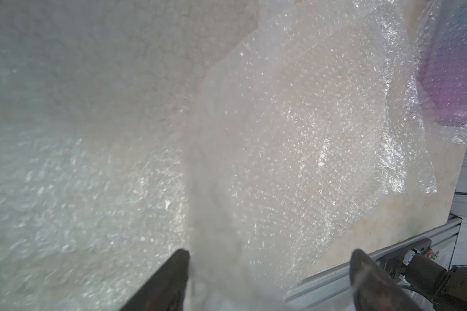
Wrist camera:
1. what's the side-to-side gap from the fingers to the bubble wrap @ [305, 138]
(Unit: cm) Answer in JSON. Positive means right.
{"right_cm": 5.5}
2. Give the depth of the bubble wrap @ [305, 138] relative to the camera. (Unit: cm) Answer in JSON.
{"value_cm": 24.7}
